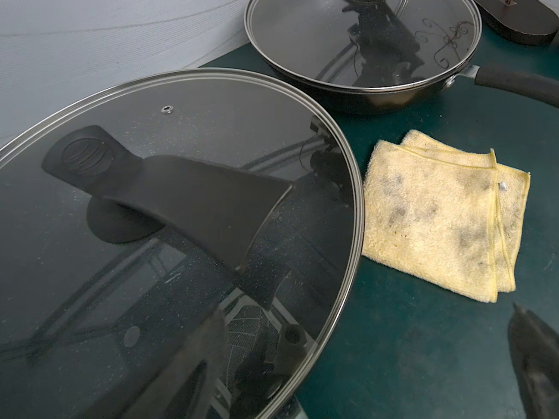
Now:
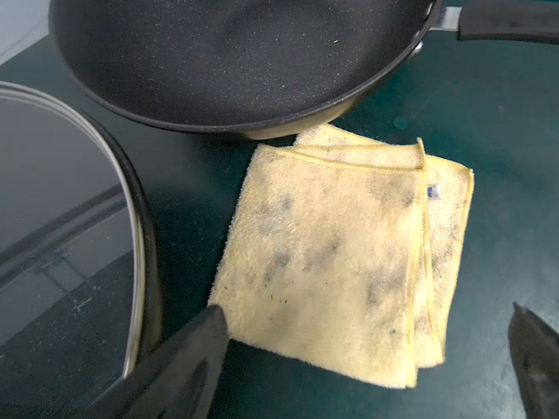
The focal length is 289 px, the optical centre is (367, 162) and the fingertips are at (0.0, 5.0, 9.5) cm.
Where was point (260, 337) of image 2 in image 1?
[389, 256]
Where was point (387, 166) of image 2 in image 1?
[468, 165]
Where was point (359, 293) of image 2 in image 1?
[454, 239]
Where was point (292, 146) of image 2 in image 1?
[401, 144]
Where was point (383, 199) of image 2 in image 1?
[466, 185]
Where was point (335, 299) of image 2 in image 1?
[437, 241]
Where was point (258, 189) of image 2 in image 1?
[380, 167]
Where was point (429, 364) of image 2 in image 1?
[505, 288]
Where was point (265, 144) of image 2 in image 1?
[384, 140]
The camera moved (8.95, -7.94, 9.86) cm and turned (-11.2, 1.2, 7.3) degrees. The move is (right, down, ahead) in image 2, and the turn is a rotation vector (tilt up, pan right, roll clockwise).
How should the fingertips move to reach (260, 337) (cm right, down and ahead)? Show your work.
In image 1: (389, 256)
Lens distortion: small
With the camera's turn undone = (389, 256) rotated by (11.2, -1.2, -7.3) degrees = (390, 194)
Disparity in y = 194 - 337 = -143 px
Pixels from centre = 194 - 162 = 32 px
Depth = (focal length × move down - pixels from centre × move ahead) / disparity = (289 × (-7.94) - 32 × 9.86) / (-143) = (-2294.66 - 315.52) / (-143) = -2610.18 / (-143) = 18.3 cm
Right of the camera ≈ -6.8 cm
Down from the camera ≈ 10.4 cm
Offset = (right, down, depth) - fingertips = (-6.8, 10.4, 18.3) - (0.0, 5.0, 9.5) = (-6.8, 5.4, 8.8) cm
Between the fingers? no
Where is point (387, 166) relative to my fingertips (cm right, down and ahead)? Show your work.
In image 1: (468, 165)
Lens distortion: small
With the camera's turn undone = (468, 165) rotated by (11.2, -1.2, -7.3) degrees = (459, 95)
Disparity in x = 459 - 387 = 72 px
Pixels from centre = 459 - 367 = 92 px
Depth = (focal length × move right - pixels from centre × move ahead) / disparity = (289 × 8.95 - 92 × 9.86) / 72 = (2586.55 - 907.12) / 72 = 1679.43 / 72 = 23.3 cm
Right of the camera = (x - centre x) × depth / focal length = (387 - 367) × 23.3 / 289 = 1.6 cm
Down from the camera = (y - centre y) × depth / focal length = (166 - 162) × 23.3 / 289 = 0.3 cm
Offset = (right, down, depth) - fingertips = (1.6, 0.3, 23.3) - (0.0, 5.0, 9.5) = (1.6, -4.7, 13.8) cm
Between the fingers? no
